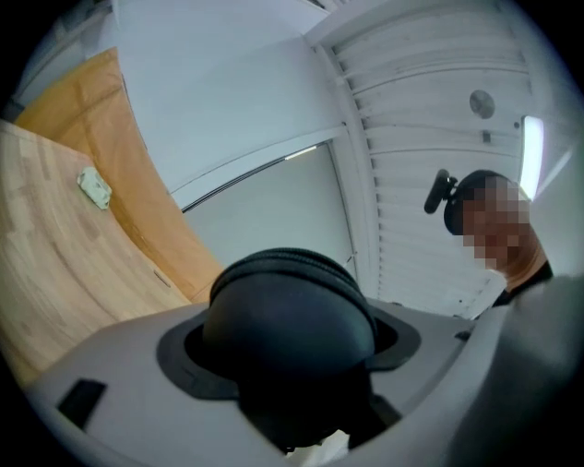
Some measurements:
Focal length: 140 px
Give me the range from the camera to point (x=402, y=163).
120.9 cm.

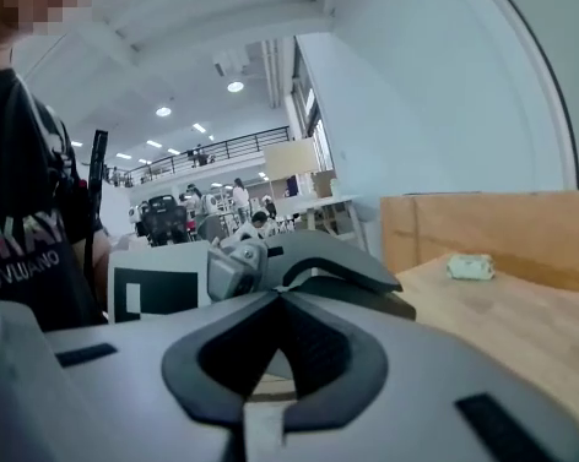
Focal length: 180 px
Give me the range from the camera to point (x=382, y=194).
141.4 cm.

